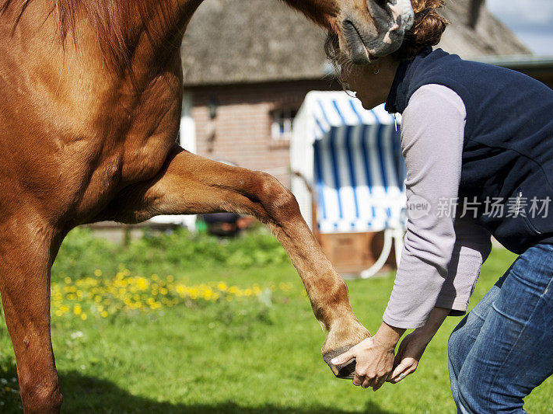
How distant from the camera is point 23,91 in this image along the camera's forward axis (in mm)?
2089

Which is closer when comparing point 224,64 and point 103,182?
point 103,182

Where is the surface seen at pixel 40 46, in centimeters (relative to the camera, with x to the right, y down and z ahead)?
(-89, -61, 211)

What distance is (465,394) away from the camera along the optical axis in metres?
1.91

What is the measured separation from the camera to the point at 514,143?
1698mm

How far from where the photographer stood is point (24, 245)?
211 cm

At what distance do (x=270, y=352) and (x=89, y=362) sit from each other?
1388 mm

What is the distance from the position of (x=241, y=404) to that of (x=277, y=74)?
10.2 meters

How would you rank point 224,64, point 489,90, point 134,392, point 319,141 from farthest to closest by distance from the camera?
point 224,64, point 319,141, point 134,392, point 489,90

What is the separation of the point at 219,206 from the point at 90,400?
1.81 metres

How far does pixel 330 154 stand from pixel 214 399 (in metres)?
5.83

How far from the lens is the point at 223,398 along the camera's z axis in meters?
3.60

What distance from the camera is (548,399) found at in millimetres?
3371

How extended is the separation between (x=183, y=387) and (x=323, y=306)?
77.4 inches

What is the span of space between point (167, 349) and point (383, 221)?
183 inches

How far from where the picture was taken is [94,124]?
2089 mm

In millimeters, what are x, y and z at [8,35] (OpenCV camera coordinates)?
(-1035, -663, 2158)

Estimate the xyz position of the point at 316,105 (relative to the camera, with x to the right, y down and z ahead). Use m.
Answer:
(0.61, -1.55, 8.55)

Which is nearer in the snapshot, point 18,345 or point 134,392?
point 18,345

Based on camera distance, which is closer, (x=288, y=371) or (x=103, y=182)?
(x=103, y=182)

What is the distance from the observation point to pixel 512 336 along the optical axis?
5.73ft

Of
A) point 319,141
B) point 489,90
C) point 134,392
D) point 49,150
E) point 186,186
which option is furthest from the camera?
point 319,141

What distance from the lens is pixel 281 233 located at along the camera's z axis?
7.70 feet
